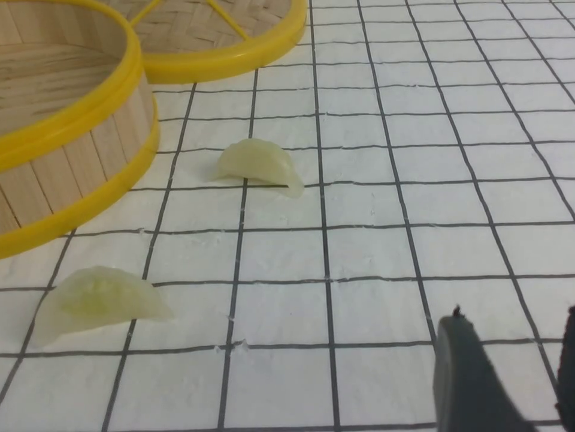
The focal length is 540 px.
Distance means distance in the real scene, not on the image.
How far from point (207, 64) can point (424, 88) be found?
0.571ft

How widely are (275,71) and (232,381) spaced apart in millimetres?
292

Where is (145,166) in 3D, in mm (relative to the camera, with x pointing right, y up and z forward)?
(-93, 32, 362)

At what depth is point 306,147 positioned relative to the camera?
37.5 centimetres

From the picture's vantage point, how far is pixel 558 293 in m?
0.27

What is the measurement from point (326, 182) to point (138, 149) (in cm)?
12.2

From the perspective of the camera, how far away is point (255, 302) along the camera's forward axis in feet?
0.90

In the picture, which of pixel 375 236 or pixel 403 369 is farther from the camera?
pixel 375 236

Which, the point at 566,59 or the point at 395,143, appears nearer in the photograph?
the point at 395,143

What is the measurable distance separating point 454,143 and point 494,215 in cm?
7.4

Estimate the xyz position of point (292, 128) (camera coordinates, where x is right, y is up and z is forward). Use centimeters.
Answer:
(0.4, 6.3, 39.3)

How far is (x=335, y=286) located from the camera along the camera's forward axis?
28.1 cm

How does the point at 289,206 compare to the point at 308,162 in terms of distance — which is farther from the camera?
the point at 308,162

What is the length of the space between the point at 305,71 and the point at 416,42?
111 millimetres

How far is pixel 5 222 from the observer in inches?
11.70

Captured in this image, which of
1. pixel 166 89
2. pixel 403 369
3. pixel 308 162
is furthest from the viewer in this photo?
pixel 166 89

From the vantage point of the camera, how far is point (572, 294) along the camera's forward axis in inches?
10.58

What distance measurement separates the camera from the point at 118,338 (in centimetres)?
26.3

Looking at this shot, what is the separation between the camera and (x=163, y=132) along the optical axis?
1.298 feet

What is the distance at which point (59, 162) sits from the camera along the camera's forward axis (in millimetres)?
298

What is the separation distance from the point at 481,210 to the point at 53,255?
9.71 inches

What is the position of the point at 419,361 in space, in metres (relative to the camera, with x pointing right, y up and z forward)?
(0.060, -0.066, 0.245)

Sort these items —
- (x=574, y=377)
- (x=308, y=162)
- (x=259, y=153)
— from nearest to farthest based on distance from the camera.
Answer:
1. (x=574, y=377)
2. (x=259, y=153)
3. (x=308, y=162)
